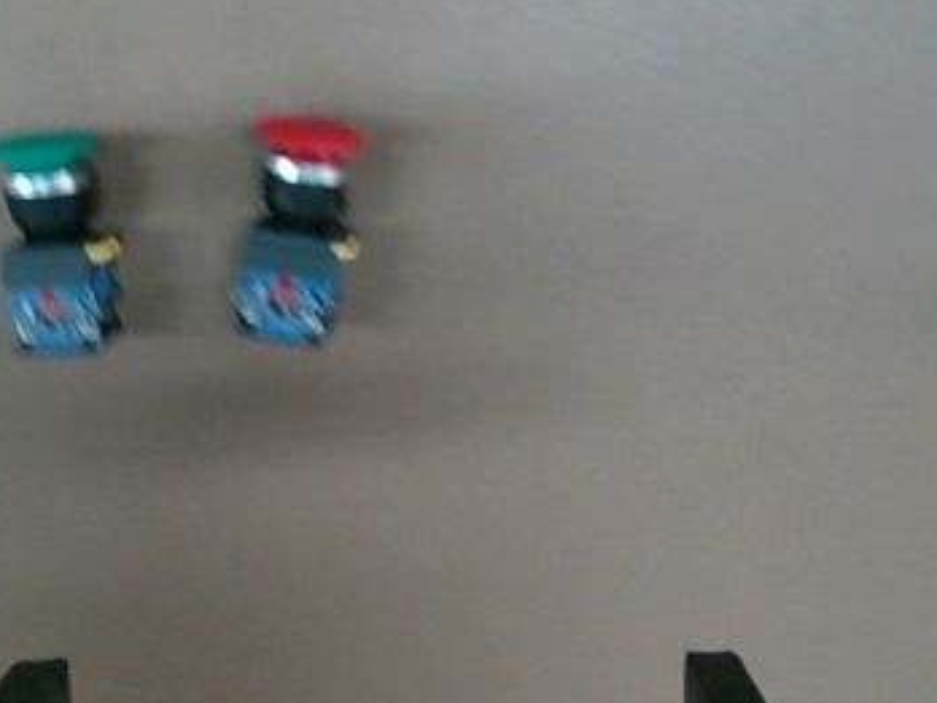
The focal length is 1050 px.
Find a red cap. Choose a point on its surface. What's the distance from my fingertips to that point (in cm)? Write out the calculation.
Where the fingertips would meet: at (379, 674), depth ≈ 16.4 cm
Red cap: at (313, 141), depth ≈ 36.8 cm
Forward = object depth - fingertip depth = 36.8 - 16.4 = 20.4 cm
Right of the fingertips ≈ -3.7 cm
Down from the fingertips ≈ -11.4 cm
Straight-line distance = sqrt(forward^2 + right^2 + down^2) = sqrt(20.4^2 + (-3.7)^2 + (-11.4)^2) = 23.7 cm
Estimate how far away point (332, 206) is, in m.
0.379
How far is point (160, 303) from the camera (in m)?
0.410
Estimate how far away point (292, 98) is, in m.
0.391
